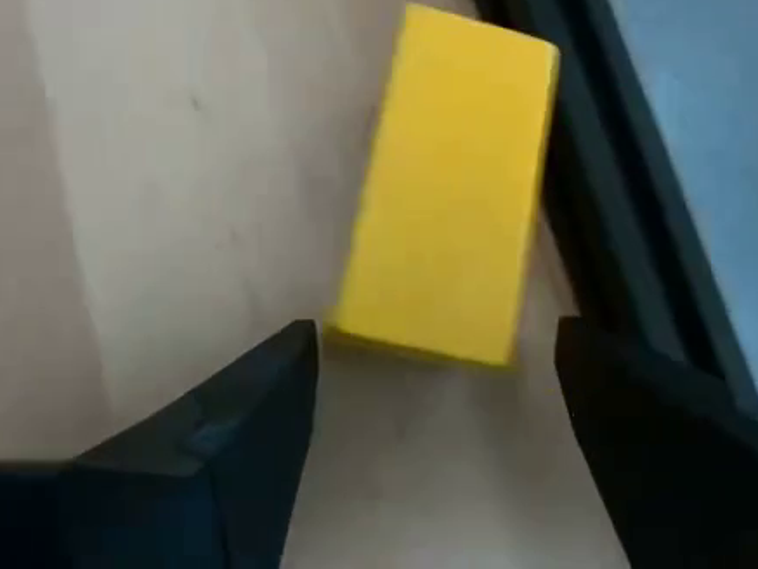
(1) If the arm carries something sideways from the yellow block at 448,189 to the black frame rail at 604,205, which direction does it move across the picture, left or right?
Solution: Right
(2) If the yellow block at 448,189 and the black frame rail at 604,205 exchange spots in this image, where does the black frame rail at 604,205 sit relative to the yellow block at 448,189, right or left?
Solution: Left
